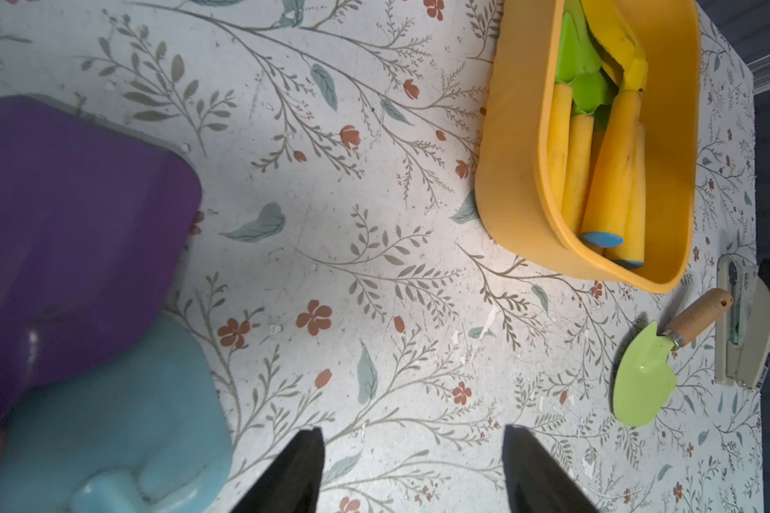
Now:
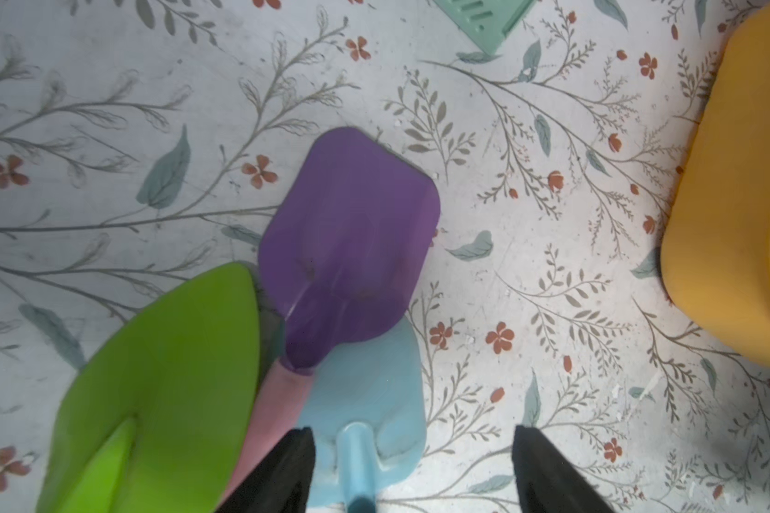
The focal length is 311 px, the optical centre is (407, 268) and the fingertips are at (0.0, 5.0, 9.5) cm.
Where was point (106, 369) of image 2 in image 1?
out of view
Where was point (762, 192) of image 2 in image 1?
[526, 118]
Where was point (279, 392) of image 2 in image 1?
out of view
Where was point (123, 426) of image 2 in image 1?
out of view
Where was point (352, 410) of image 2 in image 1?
[93, 461]
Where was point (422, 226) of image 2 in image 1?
[165, 211]
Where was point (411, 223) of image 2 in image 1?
[147, 211]
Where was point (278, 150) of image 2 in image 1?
out of view
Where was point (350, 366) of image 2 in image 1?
[82, 408]
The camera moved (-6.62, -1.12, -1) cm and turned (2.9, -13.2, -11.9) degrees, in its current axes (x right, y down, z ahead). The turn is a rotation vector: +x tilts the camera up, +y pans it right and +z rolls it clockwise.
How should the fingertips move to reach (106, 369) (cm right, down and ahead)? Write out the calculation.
Match in image 1: out of view, so can't triangulate
Estimated depth ≈ 11.2 cm
Right of the camera ≈ -10.9 cm
Down from the camera ≈ 3.4 cm
Offset = (right, down, depth) - fingertips = (-10.9, 3.4, 11.2) - (0.0, 5.0, 9.5) = (-10.9, -1.6, 1.7) cm
Between the fingers? no
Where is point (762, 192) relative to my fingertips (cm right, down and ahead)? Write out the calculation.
Match in image 1: (526, 118)
Lens distortion: small
Without the rotation = (526, 118) rotated by (-2.9, 13.2, 11.9) degrees = (645, 156)
Parallax in x = 645 - 762 = -117 px
Pixels from centre = 645 - 407 = 238 px
Depth = (focal length × move right - pixels from centre × move ahead) / parallax = (311 × (-6.62) - 238 × (-1)) / (-117) = (-2058.82 - (-238)) / (-117) = -1820.82 / (-117) = 15.6 cm
Right of the camera ≈ 17.9 cm
Down from the camera ≈ -3.6 cm
Offset = (right, down, depth) - fingertips = (17.9, -3.6, 15.6) - (0.0, 5.0, 9.5) = (17.9, -8.6, 6.1) cm
Between the fingers? no
